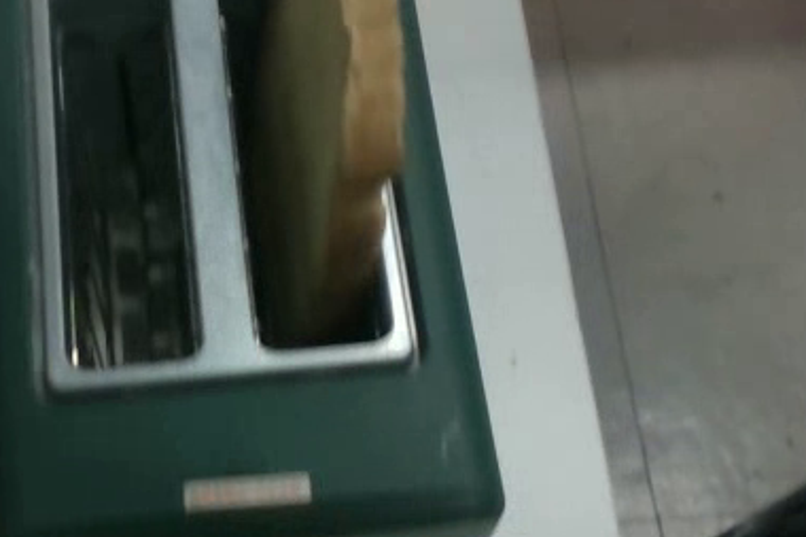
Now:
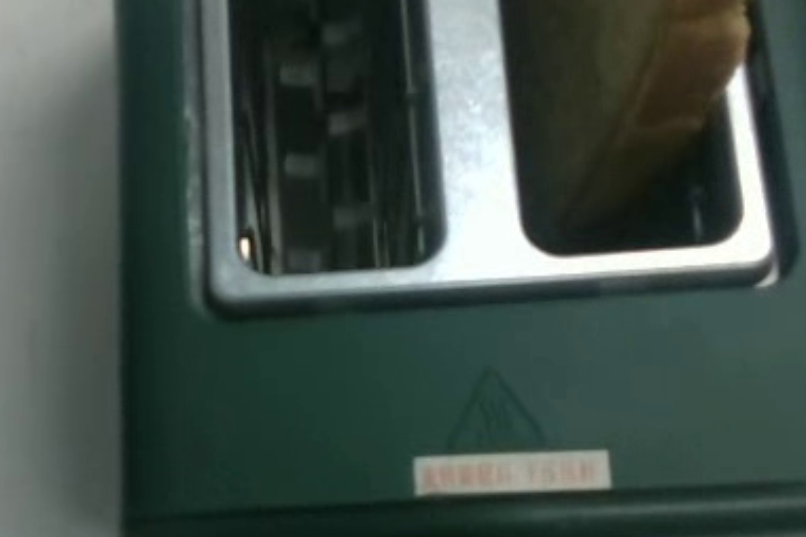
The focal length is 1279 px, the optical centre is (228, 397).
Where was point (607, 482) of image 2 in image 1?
[308, 495]
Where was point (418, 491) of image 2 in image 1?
[187, 507]
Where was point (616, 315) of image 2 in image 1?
[313, 390]
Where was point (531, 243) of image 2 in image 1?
[262, 345]
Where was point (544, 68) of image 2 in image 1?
[283, 234]
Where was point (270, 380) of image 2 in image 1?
[91, 440]
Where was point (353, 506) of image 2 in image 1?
[147, 519]
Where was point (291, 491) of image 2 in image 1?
[106, 512]
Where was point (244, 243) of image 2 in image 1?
[75, 352]
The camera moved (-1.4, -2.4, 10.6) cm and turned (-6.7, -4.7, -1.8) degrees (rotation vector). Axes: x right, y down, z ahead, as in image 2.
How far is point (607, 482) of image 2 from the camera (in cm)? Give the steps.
Same point in image 1: (308, 495)
Lens distortion: small
With the camera's turn undone = (308, 495) rotated by (6.7, 4.7, 1.8) degrees = (413, 349)
Shift in x = 413 - 607 = -194 px
Pixels from centre = 413 - 228 = 185 px
Depth = (focal length · move right - pixels from centre · move ahead) / shift = (1279 · (-1.4) - 185 · 10.6) / (-194) = (-1790.6 - 1961) / (-194) = -3751.6 / (-194) = 19.3 cm
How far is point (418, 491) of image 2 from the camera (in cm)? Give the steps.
Same point in image 1: (187, 507)
Lens distortion: small
With the camera's turn undone = (187, 507) rotated by (6.7, 4.7, 1.8) degrees = (291, 357)
Shift in y = 357 - 491 = -134 px
Pixels from centre = 357 - 397 = -40 px
Depth = (focal length · move down - pixels from centre · move ahead) / shift = (1279 · (-2.4) - (-40) · 10.6) / (-134) = (-3069.6 - (-424)) / (-134) = -2645.6 / (-134) = 19.7 cm
